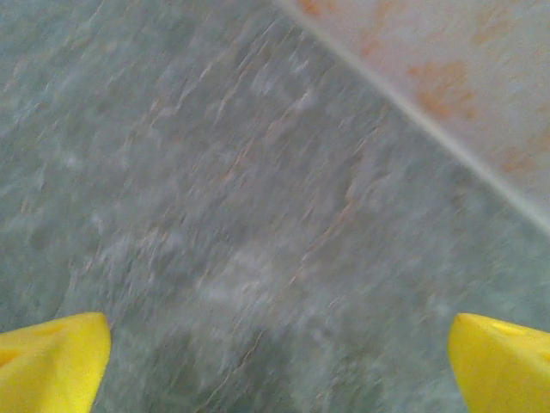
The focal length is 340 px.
Query: Kindly provide the distance between the surface at (326, 21) and the surface at (273, 329). Round it. Spell it out.
Result: Twenty-six centimetres
Query: Which is closer: the surface at (259, 97), the surface at (374, 401)?
Result: The surface at (374, 401)
Query: What's farther from the viewpoint: the surface at (531, 116) or the surface at (23, 348)?
Result: The surface at (531, 116)
